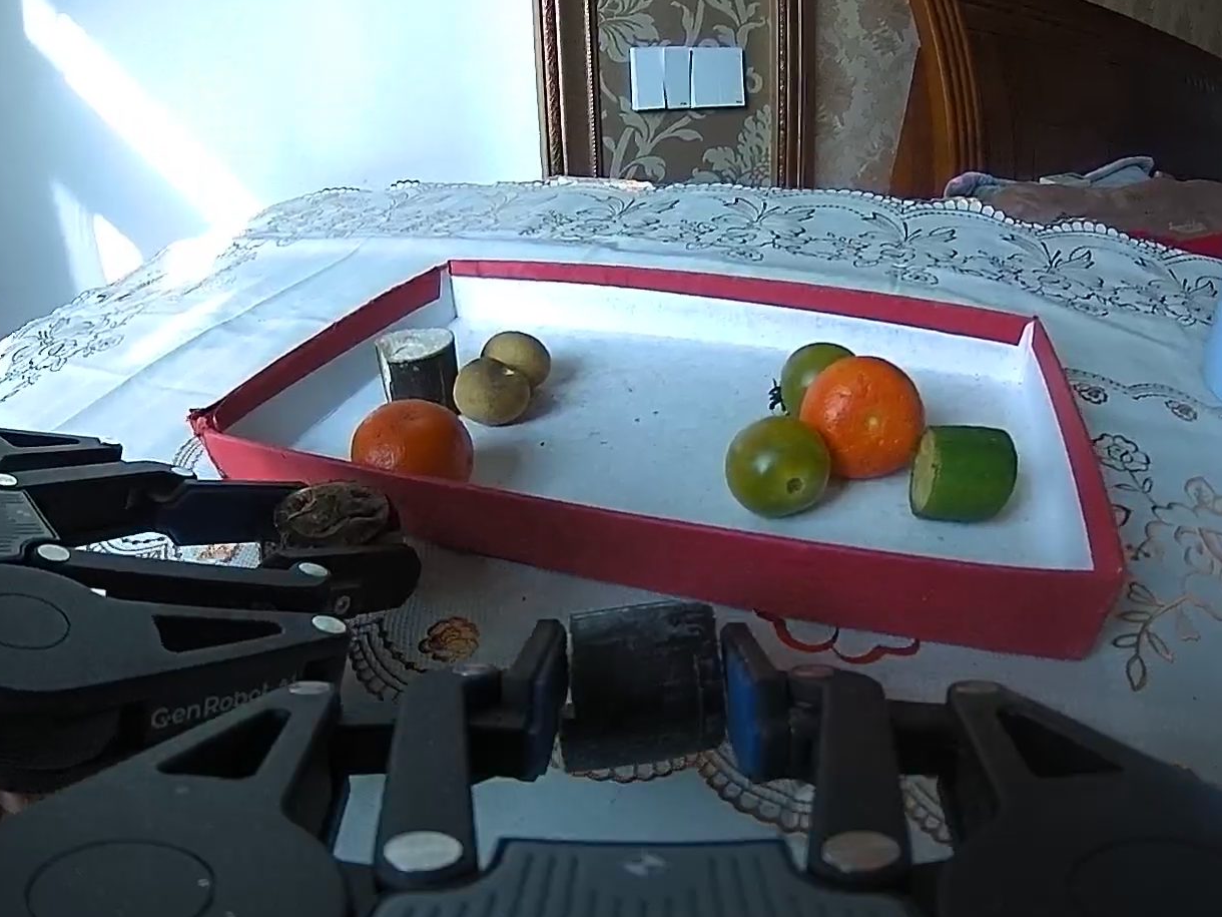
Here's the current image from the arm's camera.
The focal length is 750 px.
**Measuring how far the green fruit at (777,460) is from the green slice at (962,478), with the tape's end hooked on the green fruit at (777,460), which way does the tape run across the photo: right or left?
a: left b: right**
b

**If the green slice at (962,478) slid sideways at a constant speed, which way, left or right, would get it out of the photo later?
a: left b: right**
a

